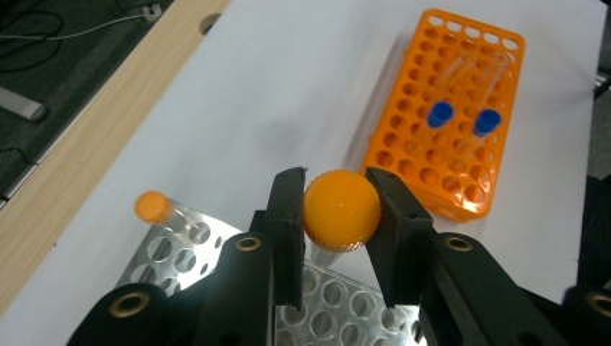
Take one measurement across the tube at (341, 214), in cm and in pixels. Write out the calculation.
True size ~ 2.3 cm
Endpoints: (332, 172), (350, 251)
Size in pixels = sqrt((350 - 332)**2 + (251 - 172)**2) = 81 px
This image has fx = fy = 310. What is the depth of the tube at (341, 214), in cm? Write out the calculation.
Depth = focal length * true size / size in pixels = 310 * 2.3 / 81 = 8.8 cm
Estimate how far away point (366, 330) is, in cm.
22.7
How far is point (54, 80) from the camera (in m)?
1.206
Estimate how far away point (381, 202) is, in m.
0.089
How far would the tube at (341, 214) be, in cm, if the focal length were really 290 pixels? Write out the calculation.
Depth = focal length * true size / size in pixels = 290 * 2.3 / 81 = 8.2 cm
